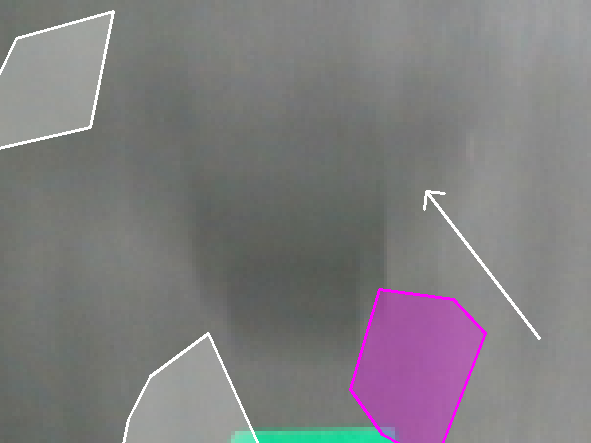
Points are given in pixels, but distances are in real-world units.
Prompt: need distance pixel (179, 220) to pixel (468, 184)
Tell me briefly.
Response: About 0.080 meters apart.

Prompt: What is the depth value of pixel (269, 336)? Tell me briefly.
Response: The depth is 0.208 meters.

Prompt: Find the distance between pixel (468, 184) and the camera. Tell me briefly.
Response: Its depth is about 0.191 meters.

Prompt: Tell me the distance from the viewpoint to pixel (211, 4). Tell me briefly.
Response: 0.192 meters from the camera.

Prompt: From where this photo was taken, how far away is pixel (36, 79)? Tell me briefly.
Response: Maybe 0.203 meters.

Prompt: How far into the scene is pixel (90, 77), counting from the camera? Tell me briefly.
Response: It's roughly 0.200 meters from the lens.

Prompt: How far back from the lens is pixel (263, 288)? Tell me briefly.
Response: Estimated at 0.205 meters.

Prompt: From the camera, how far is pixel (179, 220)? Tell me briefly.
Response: Roughly 0.205 meters from the viewpoint.

